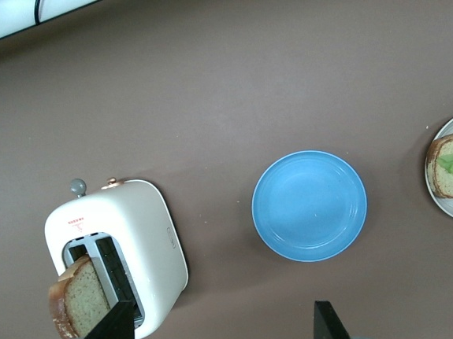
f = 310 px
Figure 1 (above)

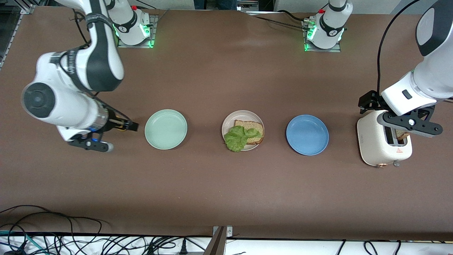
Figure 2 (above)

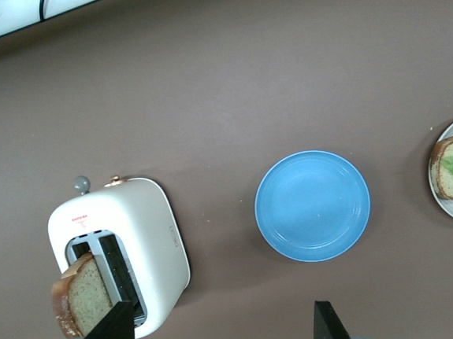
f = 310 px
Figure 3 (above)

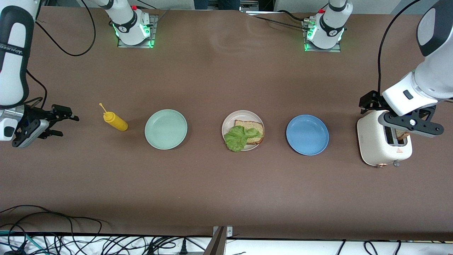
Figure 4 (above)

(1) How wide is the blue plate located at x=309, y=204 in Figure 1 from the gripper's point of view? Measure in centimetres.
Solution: The real width of the blue plate located at x=309, y=204 in Figure 1 is roughly 20.1 cm.
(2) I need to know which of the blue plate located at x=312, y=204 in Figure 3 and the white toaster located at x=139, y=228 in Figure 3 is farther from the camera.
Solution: Of the blue plate located at x=312, y=204 in Figure 3 and the white toaster located at x=139, y=228 in Figure 3, the one farther from the camera is the blue plate.
